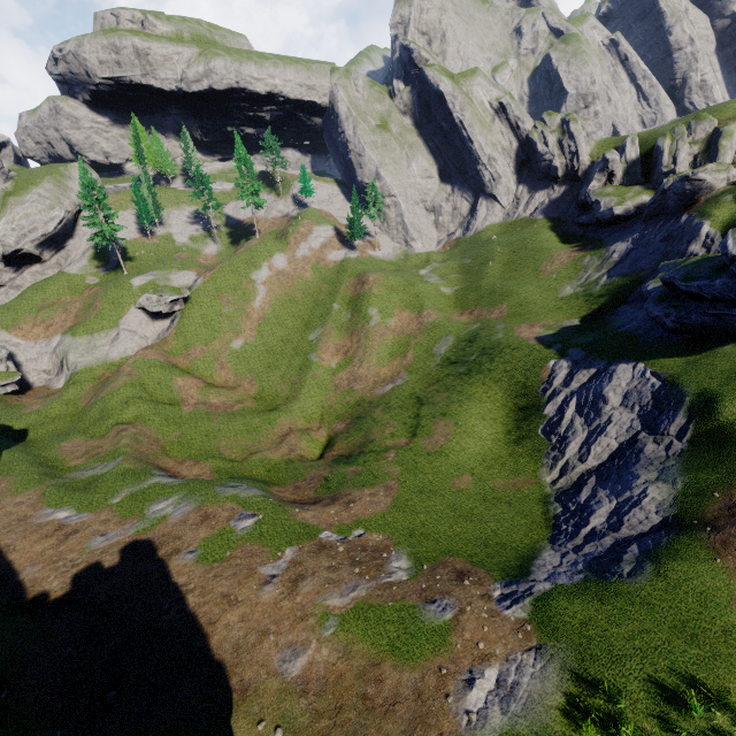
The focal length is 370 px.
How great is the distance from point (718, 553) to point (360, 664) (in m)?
17.2

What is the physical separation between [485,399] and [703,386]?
16.8 m

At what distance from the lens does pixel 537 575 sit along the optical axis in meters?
19.4

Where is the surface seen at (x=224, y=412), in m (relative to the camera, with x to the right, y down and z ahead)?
(-17.18, 5.31, 44.16)

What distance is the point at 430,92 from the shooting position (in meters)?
71.2

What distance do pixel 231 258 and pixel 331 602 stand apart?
57673mm

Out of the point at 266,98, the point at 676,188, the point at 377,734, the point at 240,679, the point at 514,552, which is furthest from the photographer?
the point at 266,98

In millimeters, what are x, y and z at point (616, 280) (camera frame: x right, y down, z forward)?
(29557, -10444, 43688)

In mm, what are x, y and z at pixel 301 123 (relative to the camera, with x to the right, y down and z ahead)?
(-14341, -53000, 79812)

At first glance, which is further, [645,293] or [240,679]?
[645,293]

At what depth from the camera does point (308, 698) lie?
14.9 metres

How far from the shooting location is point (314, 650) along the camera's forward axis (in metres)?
16.5

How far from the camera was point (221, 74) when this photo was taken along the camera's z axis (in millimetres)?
69062

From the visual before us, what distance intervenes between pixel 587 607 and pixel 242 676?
50.5 feet

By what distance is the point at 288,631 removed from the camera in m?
17.4

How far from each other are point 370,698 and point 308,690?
260cm

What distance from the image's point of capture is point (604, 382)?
1193 inches

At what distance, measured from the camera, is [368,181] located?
71.7 metres

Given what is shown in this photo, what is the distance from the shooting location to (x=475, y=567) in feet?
69.6

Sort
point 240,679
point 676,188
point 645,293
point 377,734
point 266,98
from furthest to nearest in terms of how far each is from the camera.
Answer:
1. point 266,98
2. point 676,188
3. point 645,293
4. point 240,679
5. point 377,734

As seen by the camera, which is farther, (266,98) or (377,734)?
(266,98)

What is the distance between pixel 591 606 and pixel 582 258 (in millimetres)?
47660

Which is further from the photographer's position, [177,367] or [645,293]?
[177,367]
